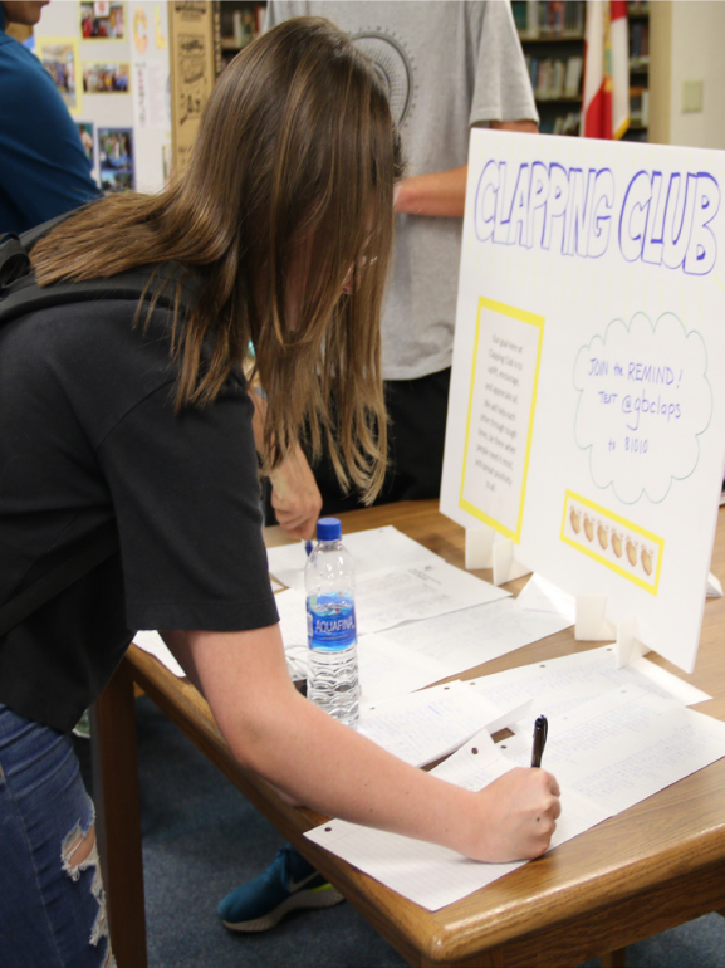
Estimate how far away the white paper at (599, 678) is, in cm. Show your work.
Opposite edges: (468, 682), (710, 697)
Actual size: about 26.3 cm
Size in pixels = sqrt((710 - 468)^2 + (697 - 682)^2) = 242 px
Focal length: about 1050 px
Depth = focal length * actual size / size in pixels = 1050 * 26.3 / 242 = 114.1 cm
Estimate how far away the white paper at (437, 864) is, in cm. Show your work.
Opposite edges: (305, 834), (607, 813)
Actual size: about 24.6 cm
Size in pixels = sqrt((607 - 305)^2 + (834 - 813)^2) = 303 px
Depth = focal length * actual size / size in pixels = 1050 * 24.6 / 303 = 85.2 cm
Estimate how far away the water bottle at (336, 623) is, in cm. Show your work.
Opposite edges: (331, 517), (335, 718)
Actual size: about 20.6 cm
Size in pixels = sqrt((335 - 331)^2 + (718 - 517)^2) = 201 px
Depth = focal length * actual size / size in pixels = 1050 * 20.6 / 201 = 107.6 cm
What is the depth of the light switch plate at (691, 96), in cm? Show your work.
Opposite edges: (692, 79), (692, 113)
Actual size: about 17.0 cm
Size in pixels = 113 - 79 = 34 px
Depth = focal length * actual size / size in pixels = 1050 * 17.0 / 34 = 525.0 cm
